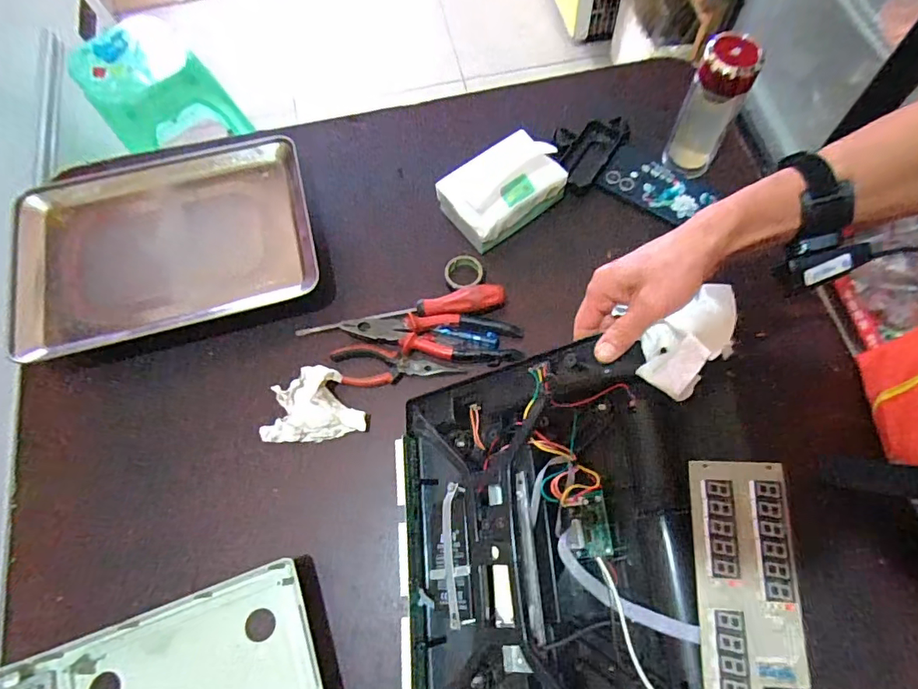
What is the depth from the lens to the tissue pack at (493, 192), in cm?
62.8
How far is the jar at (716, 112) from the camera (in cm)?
61.4
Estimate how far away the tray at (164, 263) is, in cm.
60.3
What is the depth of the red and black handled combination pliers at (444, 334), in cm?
57.7
